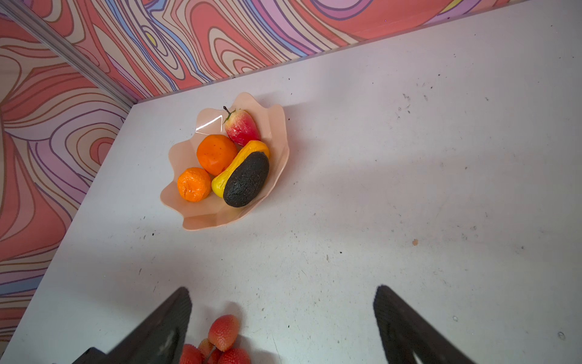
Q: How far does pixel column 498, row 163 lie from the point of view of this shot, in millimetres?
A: 259 mm.
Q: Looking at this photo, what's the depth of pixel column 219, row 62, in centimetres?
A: 57.5 cm.
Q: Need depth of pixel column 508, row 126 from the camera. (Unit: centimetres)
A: 27.2 cm.
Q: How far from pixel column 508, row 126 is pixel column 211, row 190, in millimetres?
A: 463 mm.
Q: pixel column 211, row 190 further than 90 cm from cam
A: No.
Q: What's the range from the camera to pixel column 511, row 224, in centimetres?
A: 23.0 cm.
